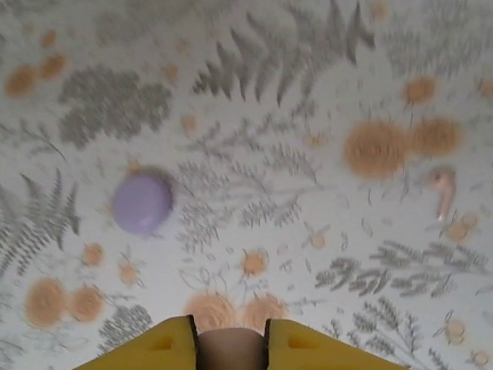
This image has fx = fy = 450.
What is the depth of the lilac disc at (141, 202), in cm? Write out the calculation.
Physical size ≈ 4.9 cm
Edges: (112, 202), (172, 202)
Apparent size = 172 - 112 = 60 px
Depth = focal length * physical size / apparent size = 450 * 4.9 / 60 = 36.8 cm
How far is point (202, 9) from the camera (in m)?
0.421
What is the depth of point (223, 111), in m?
0.376
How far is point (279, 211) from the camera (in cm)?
33.1
